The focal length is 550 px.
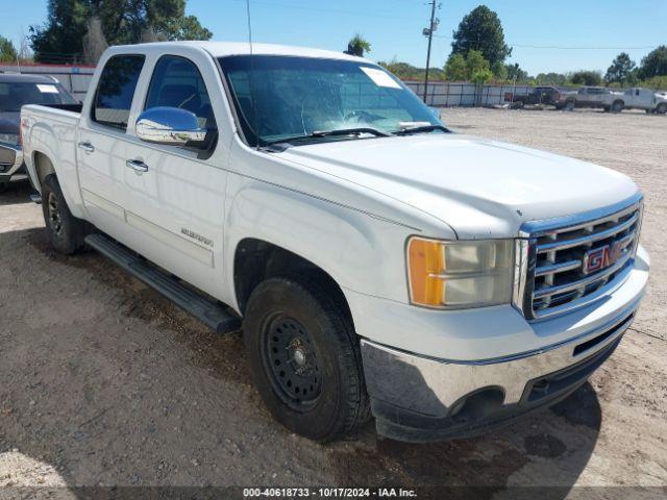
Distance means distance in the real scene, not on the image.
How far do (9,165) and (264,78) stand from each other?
6.33 meters

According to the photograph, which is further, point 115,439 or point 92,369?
point 92,369

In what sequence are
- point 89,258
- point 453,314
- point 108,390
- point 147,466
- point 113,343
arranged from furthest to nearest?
point 89,258 → point 113,343 → point 108,390 → point 147,466 → point 453,314

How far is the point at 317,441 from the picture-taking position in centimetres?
271

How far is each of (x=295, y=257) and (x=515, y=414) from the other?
1.23 m

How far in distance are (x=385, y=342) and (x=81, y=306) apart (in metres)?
3.09

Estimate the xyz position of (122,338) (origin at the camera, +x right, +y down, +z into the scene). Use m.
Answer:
(-1.48, 0.62, 3.85)

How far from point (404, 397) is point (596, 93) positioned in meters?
44.1

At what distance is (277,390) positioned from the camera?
2.89 m

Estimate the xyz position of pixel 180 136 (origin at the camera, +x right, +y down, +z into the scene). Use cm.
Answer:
(-79, -59, 286)

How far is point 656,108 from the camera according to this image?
3875 centimetres

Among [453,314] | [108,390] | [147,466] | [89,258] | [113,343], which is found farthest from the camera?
[89,258]

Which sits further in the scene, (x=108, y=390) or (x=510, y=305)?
(x=108, y=390)

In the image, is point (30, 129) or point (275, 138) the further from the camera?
point (30, 129)

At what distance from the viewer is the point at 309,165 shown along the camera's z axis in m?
2.56

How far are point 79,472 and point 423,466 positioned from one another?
1613mm

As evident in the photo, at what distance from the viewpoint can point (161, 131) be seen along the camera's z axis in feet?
9.34

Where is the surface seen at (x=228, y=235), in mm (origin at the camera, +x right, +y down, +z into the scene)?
(-549, -74, 2879)

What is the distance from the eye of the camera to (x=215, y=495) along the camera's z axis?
243 cm

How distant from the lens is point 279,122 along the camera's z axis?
3.04 m

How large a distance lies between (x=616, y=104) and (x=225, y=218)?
43648 mm

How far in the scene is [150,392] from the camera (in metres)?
3.20

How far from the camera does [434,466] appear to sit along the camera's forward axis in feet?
8.70
